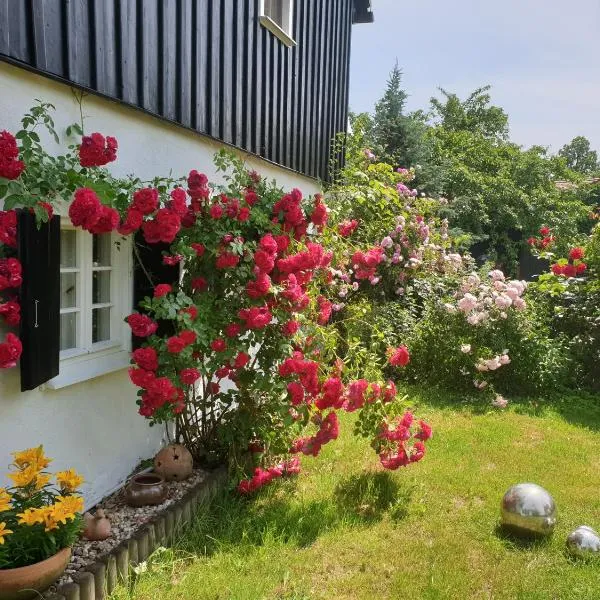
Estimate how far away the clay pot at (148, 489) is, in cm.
358.2
